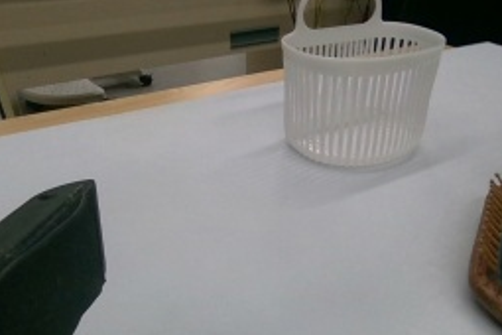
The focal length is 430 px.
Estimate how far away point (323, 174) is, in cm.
34.7
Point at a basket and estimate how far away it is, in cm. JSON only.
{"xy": [361, 67], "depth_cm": 30.0}
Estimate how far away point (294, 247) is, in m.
0.271
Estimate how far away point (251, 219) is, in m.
0.295
